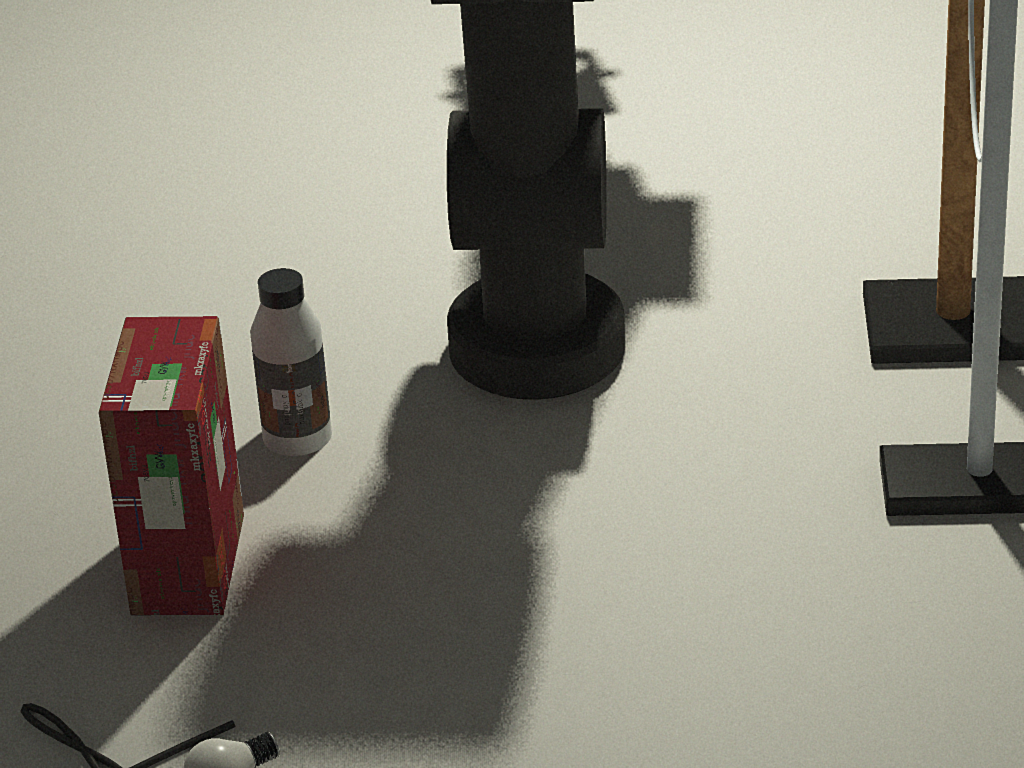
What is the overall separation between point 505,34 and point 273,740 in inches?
18.90

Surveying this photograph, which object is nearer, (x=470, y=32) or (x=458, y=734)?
(x=458, y=734)

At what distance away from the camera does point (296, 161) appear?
2349mm

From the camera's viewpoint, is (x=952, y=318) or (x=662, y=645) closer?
(x=662, y=645)

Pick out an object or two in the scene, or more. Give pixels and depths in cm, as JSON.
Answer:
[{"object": "bottle", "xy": [289, 367], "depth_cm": 198.5}]

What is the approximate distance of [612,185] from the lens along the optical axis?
229.6 centimetres

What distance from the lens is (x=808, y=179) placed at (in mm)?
2289

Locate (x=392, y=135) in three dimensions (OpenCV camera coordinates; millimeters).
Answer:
(-95, -198, 2375)

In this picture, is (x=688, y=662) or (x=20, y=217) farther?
(x=20, y=217)

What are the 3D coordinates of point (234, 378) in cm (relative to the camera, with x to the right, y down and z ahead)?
(-19.6, -0.4, 210.7)

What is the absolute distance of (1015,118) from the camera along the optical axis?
7.707 ft

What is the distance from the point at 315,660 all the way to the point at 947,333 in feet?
1.731

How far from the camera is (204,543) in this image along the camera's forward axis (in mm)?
1857

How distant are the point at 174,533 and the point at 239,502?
10.7 centimetres

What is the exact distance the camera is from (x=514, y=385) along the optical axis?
2.058 metres

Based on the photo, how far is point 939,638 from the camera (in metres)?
1.838

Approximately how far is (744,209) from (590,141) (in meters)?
0.297

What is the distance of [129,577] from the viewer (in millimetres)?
1876
